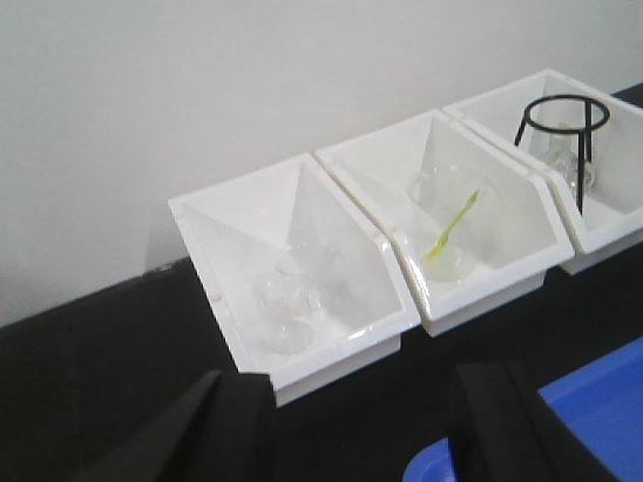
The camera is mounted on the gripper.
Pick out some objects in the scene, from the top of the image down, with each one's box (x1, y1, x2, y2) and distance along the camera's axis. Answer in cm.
- black ring stand: [514, 94, 610, 213], 64.1 cm
- white plastic bin: [316, 110, 573, 335], 61.1 cm
- white plastic bin: [169, 155, 419, 405], 57.4 cm
- clear plastic cup: [407, 164, 492, 281], 59.4 cm
- clear plastic cup: [253, 260, 320, 355], 57.0 cm

